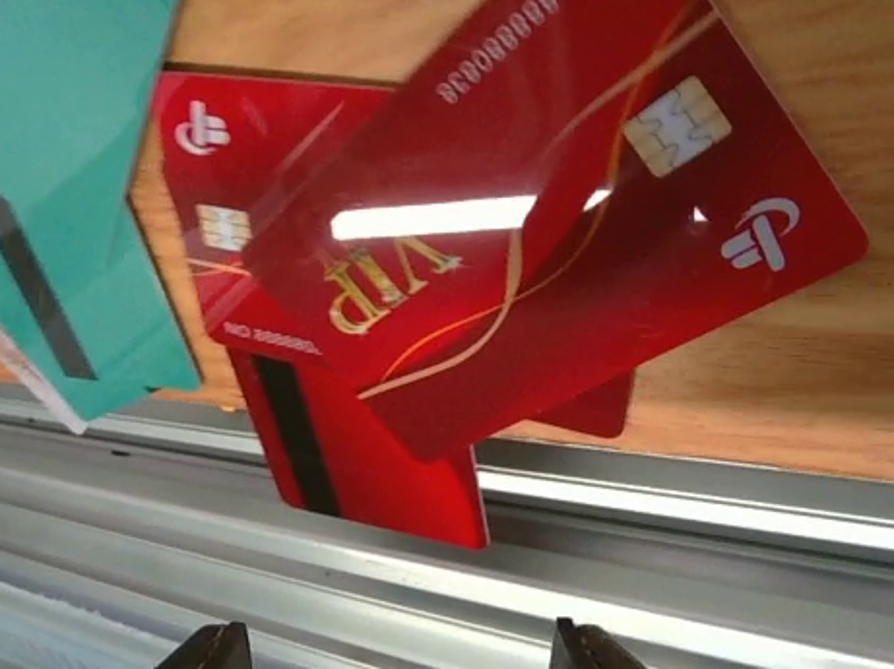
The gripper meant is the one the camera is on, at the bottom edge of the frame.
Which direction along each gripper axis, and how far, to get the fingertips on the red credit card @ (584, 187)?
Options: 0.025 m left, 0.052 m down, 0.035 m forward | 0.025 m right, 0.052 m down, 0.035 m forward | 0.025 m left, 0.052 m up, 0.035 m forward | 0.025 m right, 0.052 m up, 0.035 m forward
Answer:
0.025 m right, 0.052 m up, 0.035 m forward
